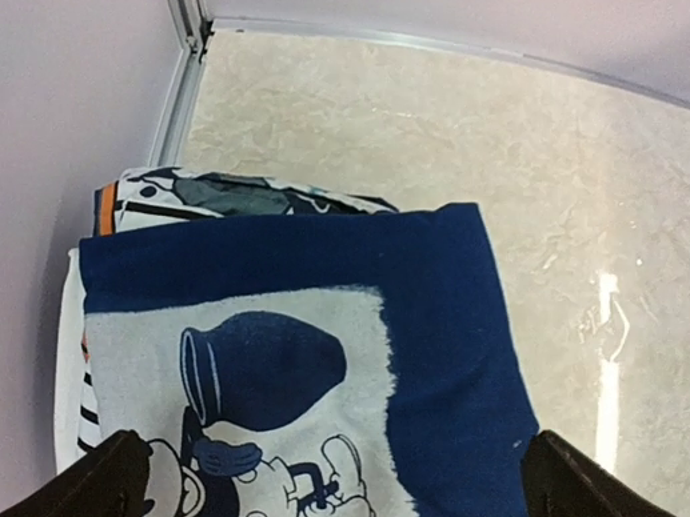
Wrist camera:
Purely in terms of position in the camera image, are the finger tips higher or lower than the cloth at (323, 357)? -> Lower
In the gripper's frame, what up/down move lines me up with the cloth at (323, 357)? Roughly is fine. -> Down by 5 centimetres
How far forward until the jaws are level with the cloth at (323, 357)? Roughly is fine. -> 10 centimetres
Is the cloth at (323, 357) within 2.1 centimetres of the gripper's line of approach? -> No
